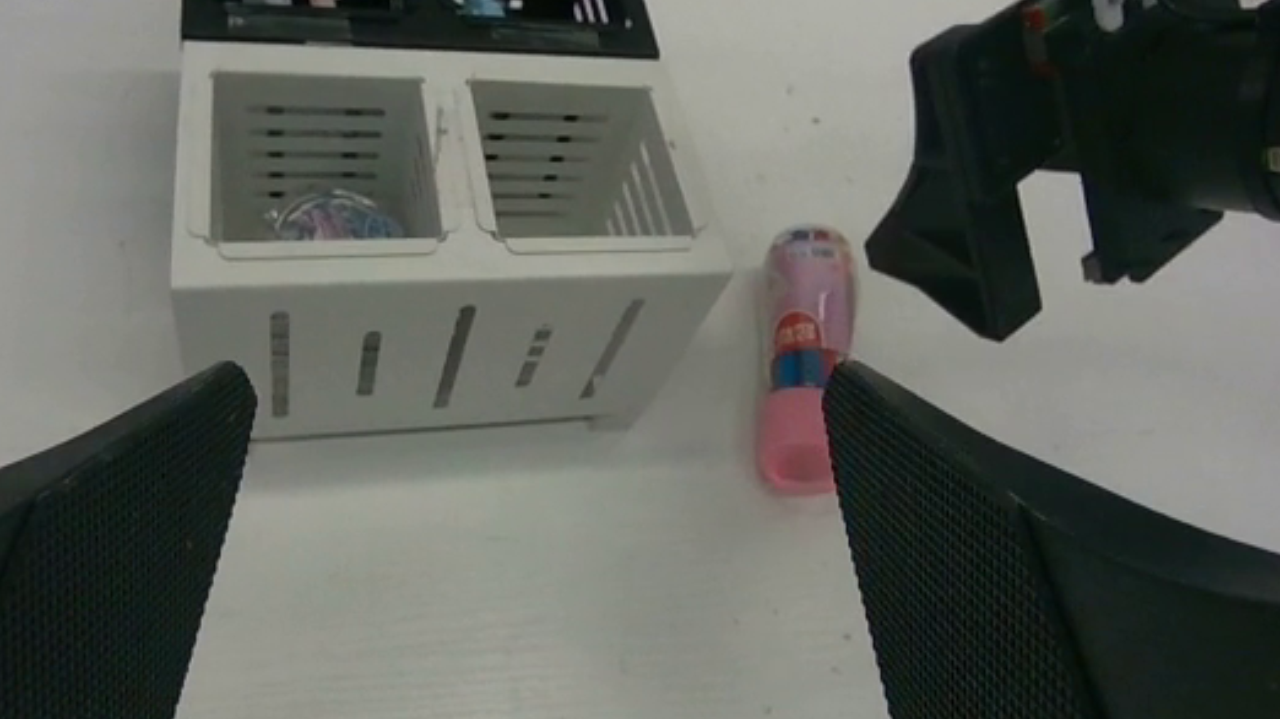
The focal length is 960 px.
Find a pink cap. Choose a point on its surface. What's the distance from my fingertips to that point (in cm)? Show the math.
Where the fingertips would meet: at (526, 423), depth: about 14.8 cm
Pink cap: at (795, 452), depth: about 41.9 cm
Forward = object depth - fingertip depth = 41.9 - 14.8 = 27.1 cm
Right of the fingertips: about 10.3 cm
Down from the fingertips: about 5.8 cm
Distance = sqrt(forward^2 + right^2 + down^2) = sqrt(27.1^2 + 10.3^2 + 5.8^2) = 29.6 cm
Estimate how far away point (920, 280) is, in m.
0.34
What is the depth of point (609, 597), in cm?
39.5
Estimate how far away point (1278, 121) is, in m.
0.24
